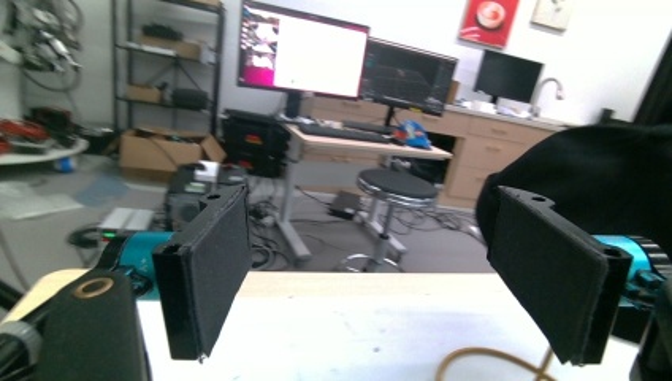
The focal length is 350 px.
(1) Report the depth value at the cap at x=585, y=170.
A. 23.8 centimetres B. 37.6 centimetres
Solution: A
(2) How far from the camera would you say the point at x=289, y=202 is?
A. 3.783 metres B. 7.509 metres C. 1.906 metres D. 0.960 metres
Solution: C
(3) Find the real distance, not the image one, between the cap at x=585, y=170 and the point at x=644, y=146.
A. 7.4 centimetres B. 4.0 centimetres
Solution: B
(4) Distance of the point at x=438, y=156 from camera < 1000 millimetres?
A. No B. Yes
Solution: A
